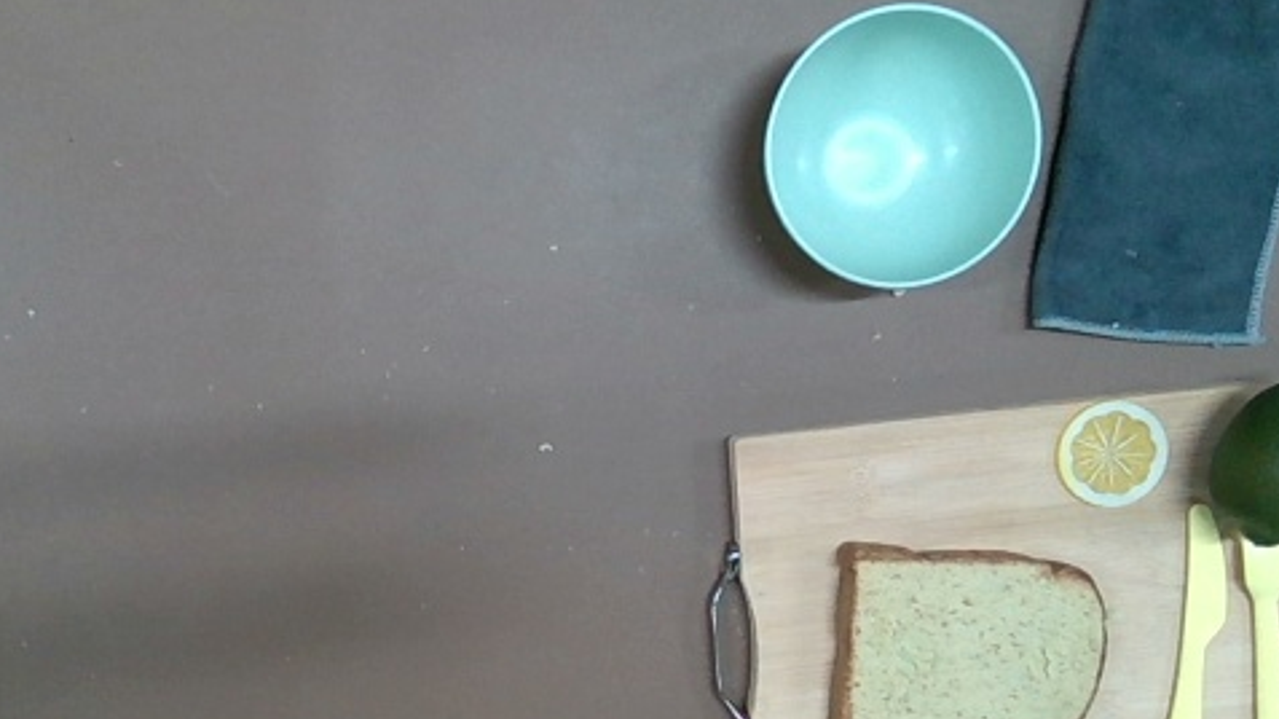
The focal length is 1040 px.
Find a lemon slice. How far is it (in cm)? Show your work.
Position in the image: (1111, 454)
Endpoints: (1057, 453), (1167, 453)
Apparent size = 1167 - 1057 = 110 px
Physical size ≈ 6.0 cm
Depth = focal length × physical size / apparent size = 1040 × 6.0 / 110 = 56.7 cm
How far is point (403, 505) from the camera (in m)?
0.581
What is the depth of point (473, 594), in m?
0.589
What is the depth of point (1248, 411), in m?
0.527
